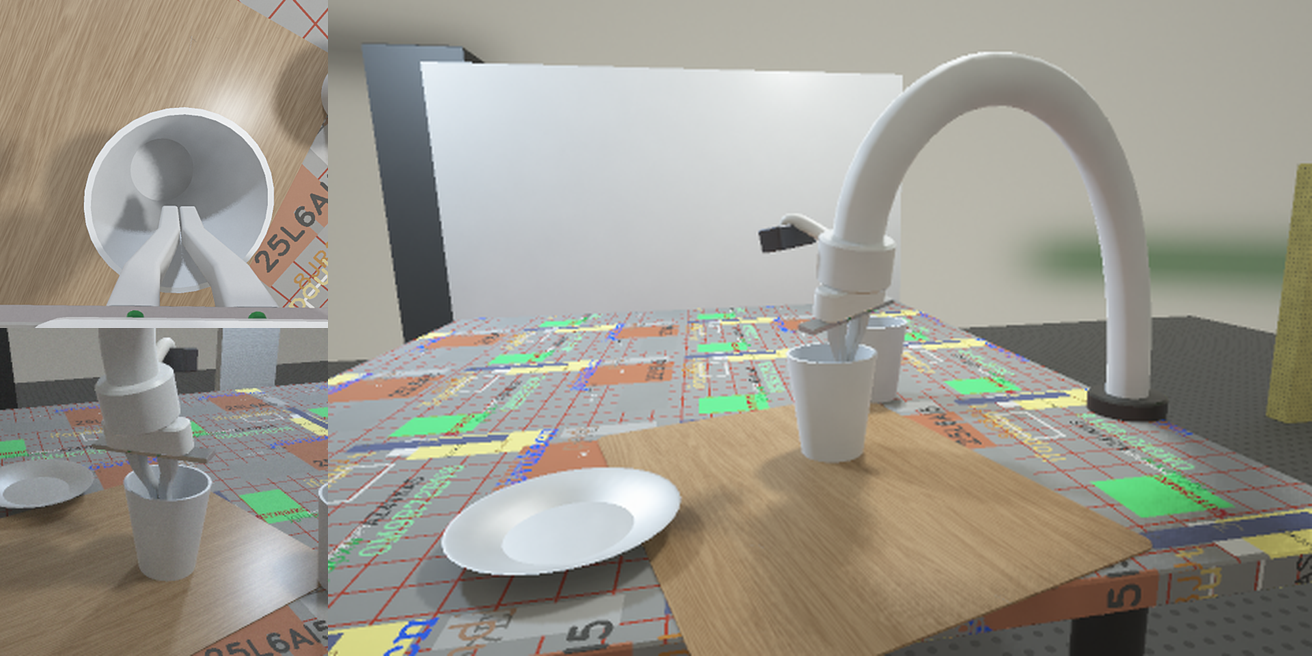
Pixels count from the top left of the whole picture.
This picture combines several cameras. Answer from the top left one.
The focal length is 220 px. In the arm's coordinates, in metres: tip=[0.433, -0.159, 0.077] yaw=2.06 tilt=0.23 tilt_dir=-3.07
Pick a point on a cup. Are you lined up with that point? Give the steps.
Cup: pixel (178, 176)
Where the gripper would land: (164, 183)
Offset right in the image ≈ 0.014 m
Offset up in the image ≈ 0.006 m
Image right, in the arm's axes = (cos(yaw), sin(yaw)) = (cos(2.06), sin(2.06)) = (-0.470, 0.883)
Image up, in the arm's axes = (-sin(yaw), cos(yaw)) = (-0.883, -0.470)
Move = offset right · image right + offset up · image up = 0.014 · (-0.470, 0.883) + 0.006 · (-0.883, -0.470) = (-0.012, 0.010) m
New position = tip + move = (0.433, -0.159) + (-0.012, 0.010) = (0.421, -0.149) m
Distance to move = √((-0.012)² + 0.010²) = 0.016 m
Lined up (within 0.02 m)? 0.016 < 0.02, so yes
